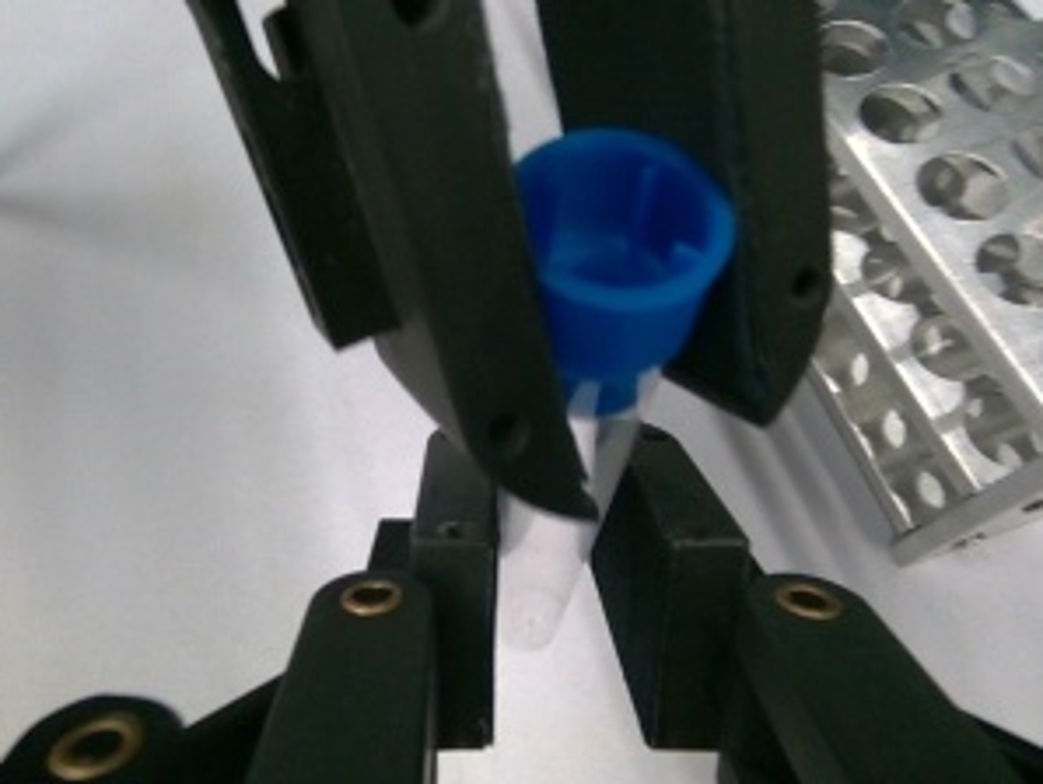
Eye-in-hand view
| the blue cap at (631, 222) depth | 5.0 centimetres |
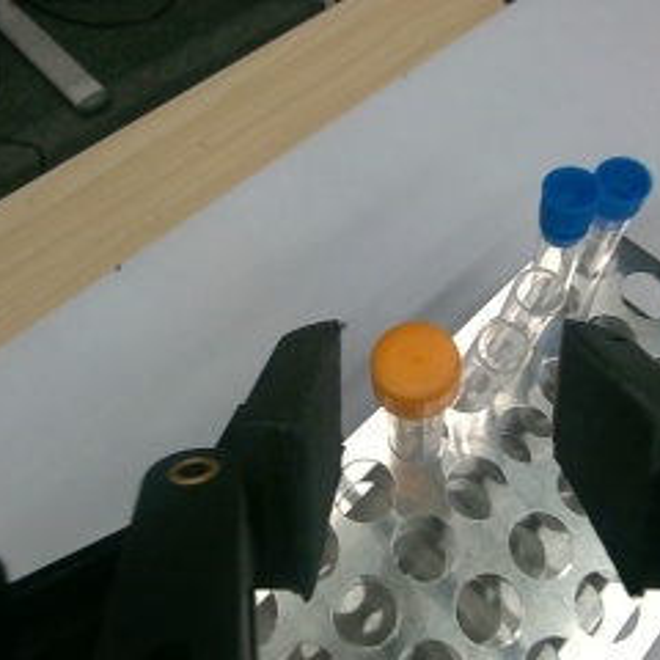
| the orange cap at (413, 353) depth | 13.7 centimetres |
